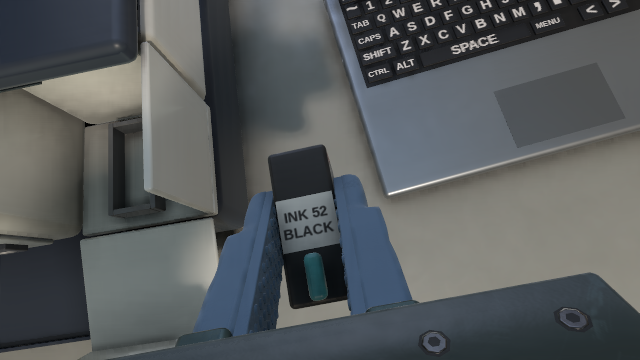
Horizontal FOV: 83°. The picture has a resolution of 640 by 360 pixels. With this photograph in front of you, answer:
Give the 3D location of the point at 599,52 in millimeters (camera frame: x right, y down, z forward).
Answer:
(269, -123, 348)

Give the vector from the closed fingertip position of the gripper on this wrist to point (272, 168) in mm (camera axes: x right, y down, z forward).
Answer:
(-14, -15, -10)

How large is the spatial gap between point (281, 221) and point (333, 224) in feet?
0.07

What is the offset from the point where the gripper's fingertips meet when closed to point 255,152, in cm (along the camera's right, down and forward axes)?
(-6.4, -3.9, 23.2)

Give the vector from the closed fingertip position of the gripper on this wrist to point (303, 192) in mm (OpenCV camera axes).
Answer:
(-2, -5, -14)

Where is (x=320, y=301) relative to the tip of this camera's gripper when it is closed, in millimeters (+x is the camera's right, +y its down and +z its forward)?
(5, 33, -24)

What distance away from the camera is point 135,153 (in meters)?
0.28

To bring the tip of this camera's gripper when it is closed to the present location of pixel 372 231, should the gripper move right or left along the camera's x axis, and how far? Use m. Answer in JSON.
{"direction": "right", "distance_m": 0.020}

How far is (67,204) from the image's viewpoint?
0.869ft

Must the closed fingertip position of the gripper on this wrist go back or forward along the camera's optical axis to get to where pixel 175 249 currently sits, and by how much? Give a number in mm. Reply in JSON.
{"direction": "forward", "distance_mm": 109}

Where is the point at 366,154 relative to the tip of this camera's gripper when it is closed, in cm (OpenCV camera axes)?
(5.2, -3.6, 21.7)

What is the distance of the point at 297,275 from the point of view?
0.13 metres

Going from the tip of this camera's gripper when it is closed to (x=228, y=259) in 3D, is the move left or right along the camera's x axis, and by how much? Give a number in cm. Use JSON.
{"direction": "left", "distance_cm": 2.3}

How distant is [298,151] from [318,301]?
5.7 cm

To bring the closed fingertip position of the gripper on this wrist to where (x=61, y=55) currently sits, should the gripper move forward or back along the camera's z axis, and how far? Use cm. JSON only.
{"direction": "forward", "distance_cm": 3.3}

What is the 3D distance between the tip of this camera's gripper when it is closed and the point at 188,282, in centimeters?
15.3

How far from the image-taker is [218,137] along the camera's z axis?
301 mm

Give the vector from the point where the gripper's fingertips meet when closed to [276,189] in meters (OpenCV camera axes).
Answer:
(-0.012, -0.006, -0.012)

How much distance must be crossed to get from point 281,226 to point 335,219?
2.1cm

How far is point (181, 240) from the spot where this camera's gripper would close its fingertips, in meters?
0.15
